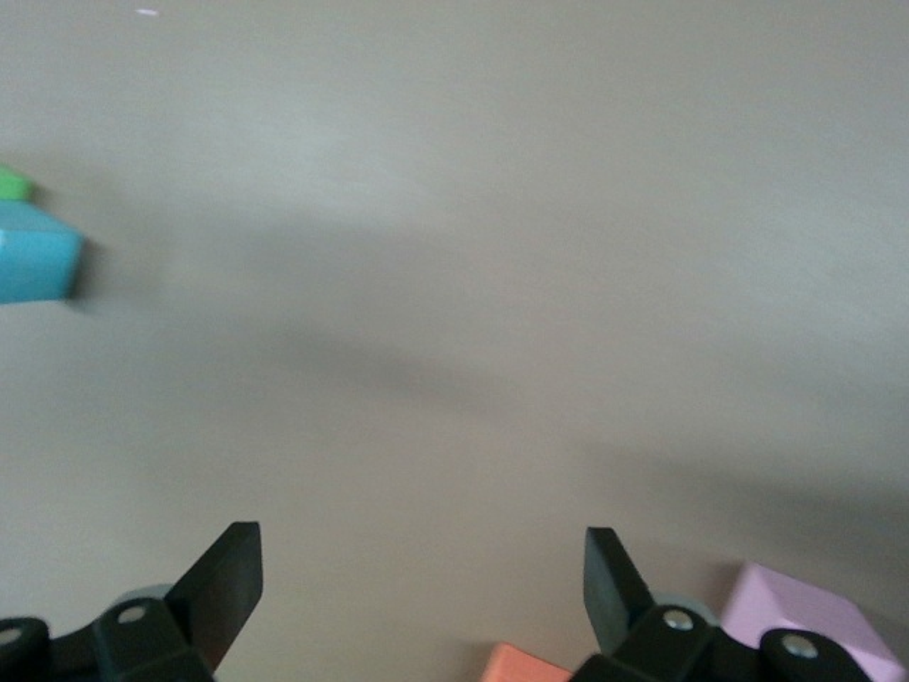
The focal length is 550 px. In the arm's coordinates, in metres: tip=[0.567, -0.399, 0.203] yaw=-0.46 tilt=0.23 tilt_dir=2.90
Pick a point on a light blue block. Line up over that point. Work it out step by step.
Light blue block: pixel (39, 247)
Going straight down, the gripper lands at: (514, 397)
Offset right in the image ≈ -0.349 m
Offset up in the image ≈ 0.108 m
Image right, in the arm's axes = (cos(yaw), sin(yaw)) = (cos(-0.46), sin(-0.46)) = (0.896, -0.444)
Image up, in the arm's axes = (-sin(yaw), cos(yaw)) = (0.444, 0.896)
Move = offset right · image right + offset up · image up = -0.349 · (0.896, -0.444) + 0.108 · (0.444, 0.896) = (-0.265, 0.252) m
New position = tip + move = (0.567, -0.399) + (-0.265, 0.252) = (0.302, -0.147) m
Distance to move = √((-0.265)² + 0.252²) = 0.366 m
Lined up already (within 0.02 m)? 0.366 ≥ 0.02, so no
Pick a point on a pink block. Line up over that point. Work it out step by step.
Pink block: pixel (769, 600)
Going straight down, the gripper lands at: (514, 397)
Offset right in the image ≈ 0.153 m
Offset up in the image ≈ -0.111 m
Image right, in the arm's axes = (cos(yaw), sin(yaw)) = (cos(-0.46), sin(-0.46)) = (0.896, -0.444)
Image up, in the arm's axes = (-sin(yaw), cos(yaw)) = (0.444, 0.896)
Move = offset right · image right + offset up · image up = 0.153 · (0.896, -0.444) + (-0.111) · (0.444, 0.896) = (0.088, -0.167) m
New position = tip + move = (0.567, -0.399) + (0.088, -0.167) = (0.655, -0.566) m
Distance to move = √(0.088² + (-0.167)²) = 0.189 m
Lined up already (within 0.02 m)? 0.189 ≥ 0.02, so no
